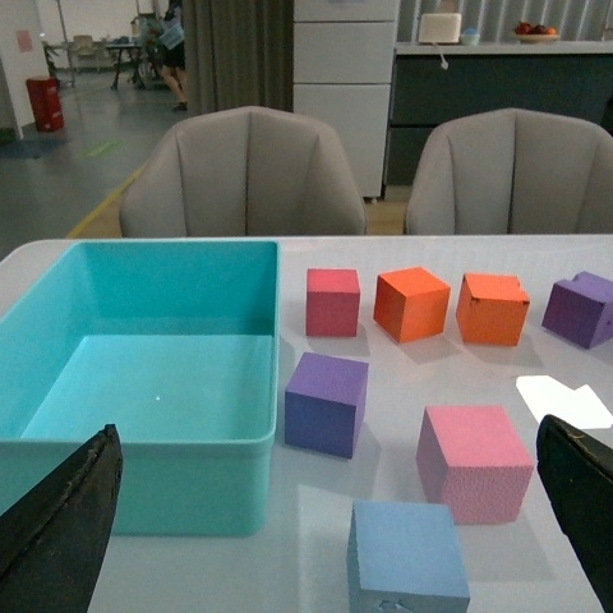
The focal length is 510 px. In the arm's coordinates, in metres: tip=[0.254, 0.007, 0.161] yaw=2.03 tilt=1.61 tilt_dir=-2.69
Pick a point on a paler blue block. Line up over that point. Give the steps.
Paler blue block: pixel (406, 556)
Spot straight below the gripper: below the picture
Offset right in the picture ≈ 0.076 m
Offset up in the picture ≈ 0.109 m
Picture right, in the arm's axes = (cos(yaw), sin(yaw)) = (cos(2.03), sin(2.03)) = (-0.443, 0.896)
Picture up, in the arm's axes = (-sin(yaw), cos(yaw)) = (-0.896, -0.443)
Move = offset right × picture right + offset up × picture up = 0.076 × (-0.443, 0.896) + 0.109 × (-0.896, -0.443) = (-0.131, 0.020) m
Goal = tip + move = (0.254, 0.007) + (-0.131, 0.020) = (0.123, 0.027) m
Length of the move = √((-0.131)² + 0.020²) = 0.133 m
Already lined up (within 0.02 m)? 0.133 ≥ 0.02, so no
